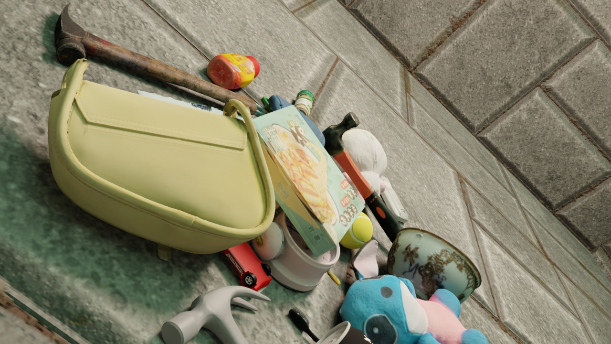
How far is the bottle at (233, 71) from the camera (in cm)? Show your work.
Edge pixels: (206, 71), (259, 71)
Physical span across the line of sight ≈ 10.4 cm
Span in pixels = 259 - 206 = 53 px
Focal length ≈ 440 px
Distance = focal length × physical span / span in pixels = 440 × 10.4 / 53 = 86.3 cm
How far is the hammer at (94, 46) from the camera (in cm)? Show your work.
Edge pixels: (61, 14), (255, 113)
Physical span across the line of sight ≈ 34.5 cm
Span in pixels = √((255 - 61)² + (113 - 14)²) = 218 px
Distance = focal length × physical span / span in pixels = 440 × 34.5 / 218 = 69.6 cm
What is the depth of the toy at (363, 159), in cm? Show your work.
Edge pixels: (349, 129), (387, 187)
Physical span across the line of sight ≈ 14.4 cm
Span in pixels = √((387 - 349)² + (187 - 129)²) = 69 px
Distance = focal length × physical span / span in pixels = 440 × 14.4 / 69 = 91.8 cm
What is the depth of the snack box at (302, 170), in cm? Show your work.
Edge pixels: (254, 117), (339, 242)
Physical span across the line of sight ≈ 21.0 cm
Span in pixels = √((339 - 254)² + (242 - 117)²) = 151 px
Distance = focal length × physical span / span in pixels = 440 × 21.0 / 151 = 61.2 cm
